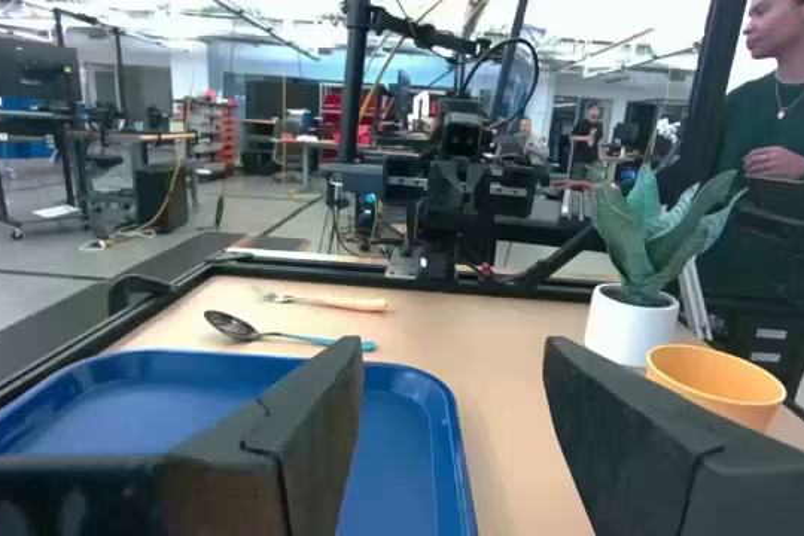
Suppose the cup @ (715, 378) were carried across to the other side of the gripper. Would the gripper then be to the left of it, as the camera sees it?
No

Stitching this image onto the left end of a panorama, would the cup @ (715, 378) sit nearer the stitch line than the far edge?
Yes

